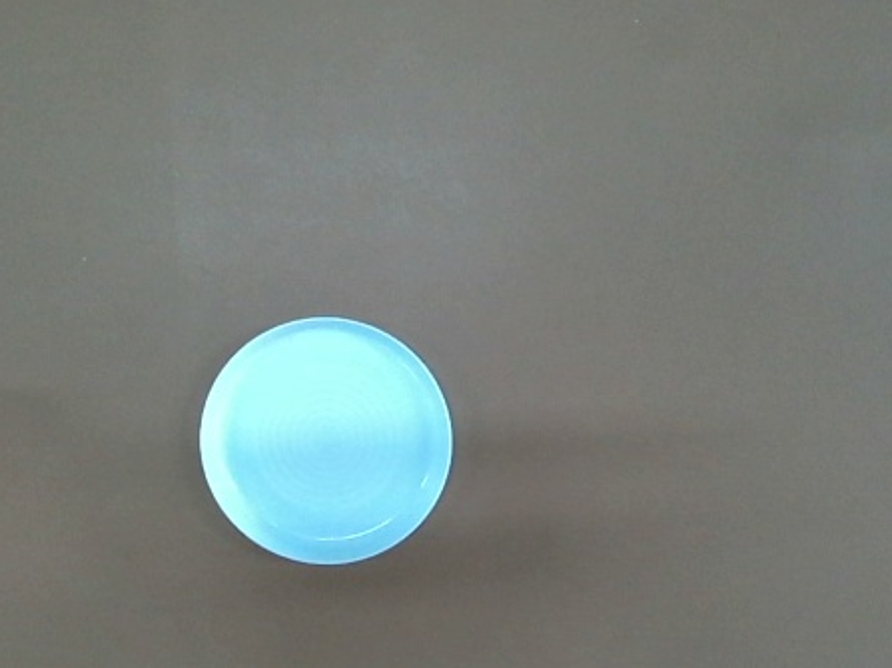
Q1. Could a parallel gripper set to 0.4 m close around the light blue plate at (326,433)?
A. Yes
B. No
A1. A

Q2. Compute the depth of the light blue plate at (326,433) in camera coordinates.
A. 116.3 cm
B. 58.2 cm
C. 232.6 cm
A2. B

